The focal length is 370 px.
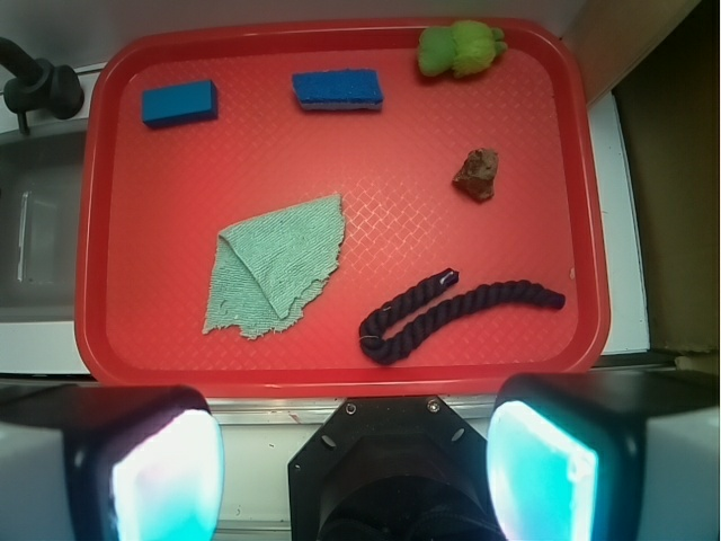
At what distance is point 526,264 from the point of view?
1.017ft

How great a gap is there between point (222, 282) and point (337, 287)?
9.6 centimetres

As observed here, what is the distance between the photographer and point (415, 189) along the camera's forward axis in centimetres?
31.7

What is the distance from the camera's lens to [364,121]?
1.059 feet

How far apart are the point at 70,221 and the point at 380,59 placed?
1.053 ft

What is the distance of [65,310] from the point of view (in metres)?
0.323

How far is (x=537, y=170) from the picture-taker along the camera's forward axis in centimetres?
31.8

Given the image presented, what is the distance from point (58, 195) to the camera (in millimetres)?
332

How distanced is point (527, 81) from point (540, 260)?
0.540 feet

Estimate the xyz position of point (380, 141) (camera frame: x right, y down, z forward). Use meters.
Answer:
(0.033, -0.117, 0.321)

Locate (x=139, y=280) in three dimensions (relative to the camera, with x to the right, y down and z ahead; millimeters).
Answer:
(-174, 4, 312)

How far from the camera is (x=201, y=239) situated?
31.4 centimetres

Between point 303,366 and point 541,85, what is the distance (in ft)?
1.076

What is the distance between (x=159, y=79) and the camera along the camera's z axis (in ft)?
1.083

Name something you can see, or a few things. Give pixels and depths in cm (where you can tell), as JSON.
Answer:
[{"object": "red tray", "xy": [337, 378]}, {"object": "green toy", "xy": [460, 50]}, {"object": "solid blue block", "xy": [178, 103], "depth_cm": 31.9}]
